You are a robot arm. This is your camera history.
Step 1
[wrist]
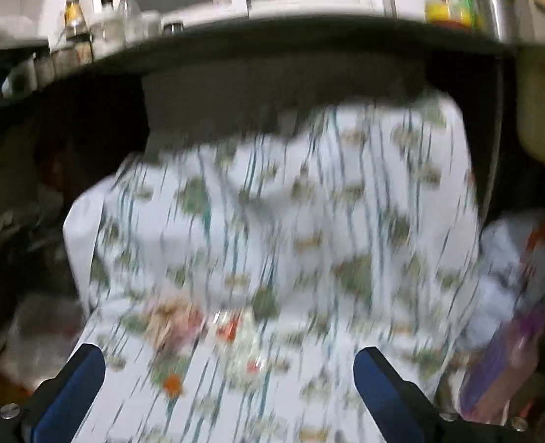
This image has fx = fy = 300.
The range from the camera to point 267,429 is 312 mm.
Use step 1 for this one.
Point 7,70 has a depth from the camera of 320 mm.
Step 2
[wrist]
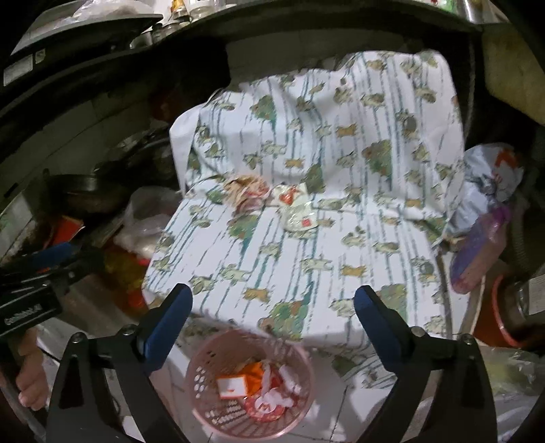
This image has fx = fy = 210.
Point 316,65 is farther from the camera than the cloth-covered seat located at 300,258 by 96 mm.
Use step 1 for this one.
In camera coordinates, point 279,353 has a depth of 427 mm.
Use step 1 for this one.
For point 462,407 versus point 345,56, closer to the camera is point 462,407.
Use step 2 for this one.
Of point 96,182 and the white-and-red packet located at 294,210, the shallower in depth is the white-and-red packet located at 294,210.
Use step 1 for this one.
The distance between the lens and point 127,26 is 564 mm.
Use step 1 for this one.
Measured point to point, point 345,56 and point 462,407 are 785 mm apart.
